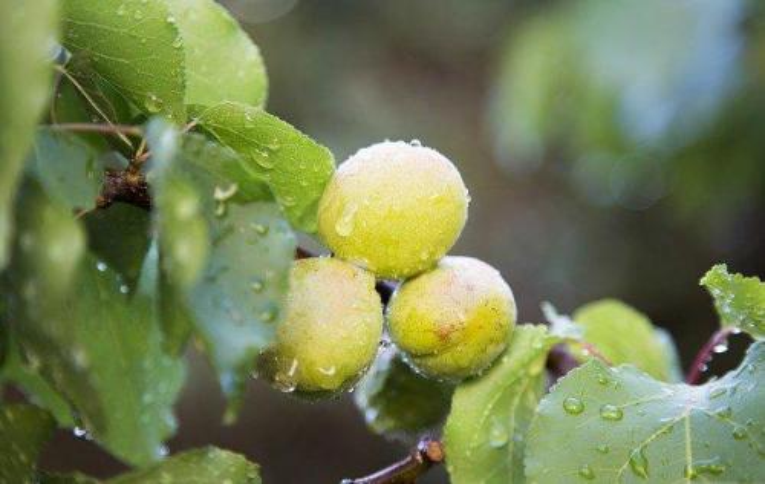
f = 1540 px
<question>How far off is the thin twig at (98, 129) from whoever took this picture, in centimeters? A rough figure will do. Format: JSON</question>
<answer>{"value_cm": 33}</answer>
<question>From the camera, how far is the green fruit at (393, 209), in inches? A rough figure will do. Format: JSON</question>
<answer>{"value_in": 15}</answer>
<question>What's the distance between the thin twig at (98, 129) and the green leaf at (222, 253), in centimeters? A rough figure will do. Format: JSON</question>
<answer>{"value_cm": 4}</answer>
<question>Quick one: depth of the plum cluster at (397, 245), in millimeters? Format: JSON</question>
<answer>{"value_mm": 370}</answer>
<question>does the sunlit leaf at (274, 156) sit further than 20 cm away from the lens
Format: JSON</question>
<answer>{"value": true}</answer>
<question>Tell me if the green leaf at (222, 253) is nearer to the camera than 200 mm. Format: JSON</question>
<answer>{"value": false}</answer>
